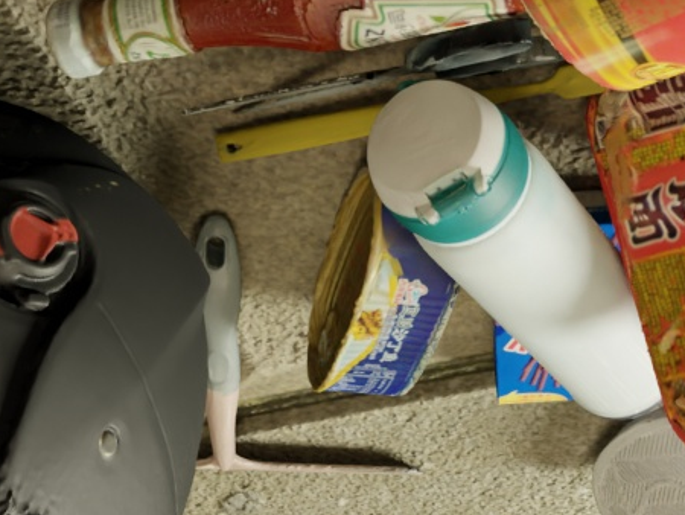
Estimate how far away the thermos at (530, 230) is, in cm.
63.1
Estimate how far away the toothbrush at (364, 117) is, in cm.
65.2
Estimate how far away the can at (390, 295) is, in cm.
70.1
